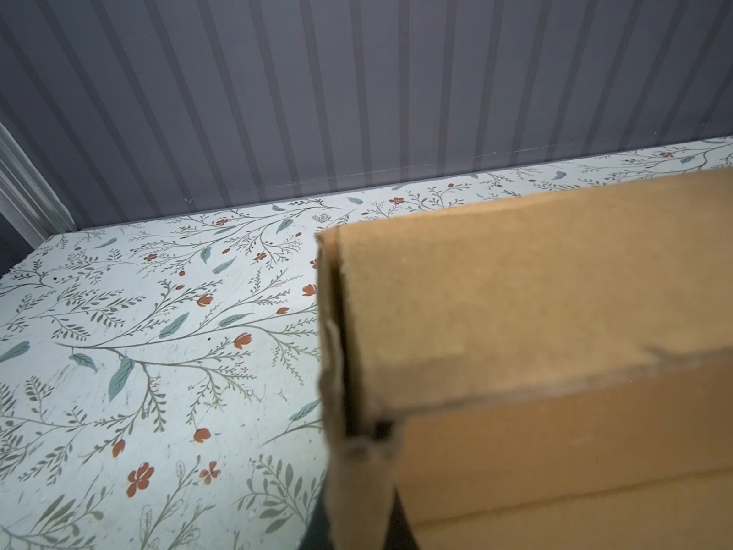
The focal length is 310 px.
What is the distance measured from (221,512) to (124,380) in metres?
0.14

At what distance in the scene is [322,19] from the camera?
14.14 inches

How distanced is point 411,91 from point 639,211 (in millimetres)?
410

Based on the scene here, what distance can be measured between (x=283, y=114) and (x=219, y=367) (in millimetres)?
323

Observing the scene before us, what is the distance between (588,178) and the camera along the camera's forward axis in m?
0.40

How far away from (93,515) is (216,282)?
0.632ft

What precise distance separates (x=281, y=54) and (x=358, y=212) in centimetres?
20.3

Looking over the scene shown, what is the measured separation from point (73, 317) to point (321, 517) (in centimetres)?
37.3

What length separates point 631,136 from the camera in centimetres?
48.3

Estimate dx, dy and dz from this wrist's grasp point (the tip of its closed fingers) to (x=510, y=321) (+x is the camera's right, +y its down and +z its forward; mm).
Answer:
(26, -44, -47)

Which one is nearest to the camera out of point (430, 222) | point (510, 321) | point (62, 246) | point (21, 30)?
point (510, 321)

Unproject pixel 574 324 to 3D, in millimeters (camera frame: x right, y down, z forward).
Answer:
(30, 7, 46)

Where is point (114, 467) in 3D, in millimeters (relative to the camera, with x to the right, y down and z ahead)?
(-163, 116, 193)

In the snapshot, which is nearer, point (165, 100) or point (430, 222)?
point (430, 222)

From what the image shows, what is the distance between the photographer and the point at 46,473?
193 mm

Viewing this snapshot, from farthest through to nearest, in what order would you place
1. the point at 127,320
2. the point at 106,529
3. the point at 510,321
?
the point at 127,320 > the point at 106,529 > the point at 510,321

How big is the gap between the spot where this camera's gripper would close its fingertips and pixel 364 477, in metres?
0.04

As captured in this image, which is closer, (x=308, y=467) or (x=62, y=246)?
(x=308, y=467)

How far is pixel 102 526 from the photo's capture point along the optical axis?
0.559 ft

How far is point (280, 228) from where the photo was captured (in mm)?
387

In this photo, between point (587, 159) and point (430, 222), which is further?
point (587, 159)

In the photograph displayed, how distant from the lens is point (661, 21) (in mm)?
396

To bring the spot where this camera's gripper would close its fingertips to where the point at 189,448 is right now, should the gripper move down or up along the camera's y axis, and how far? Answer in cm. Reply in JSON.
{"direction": "down", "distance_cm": 5.5}

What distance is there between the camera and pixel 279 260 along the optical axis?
339 mm

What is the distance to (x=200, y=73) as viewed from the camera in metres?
0.38

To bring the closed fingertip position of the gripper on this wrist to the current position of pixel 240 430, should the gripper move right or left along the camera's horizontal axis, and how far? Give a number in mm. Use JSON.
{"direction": "left", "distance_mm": 81}

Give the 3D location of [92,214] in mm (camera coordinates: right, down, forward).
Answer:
(-435, -90, 473)
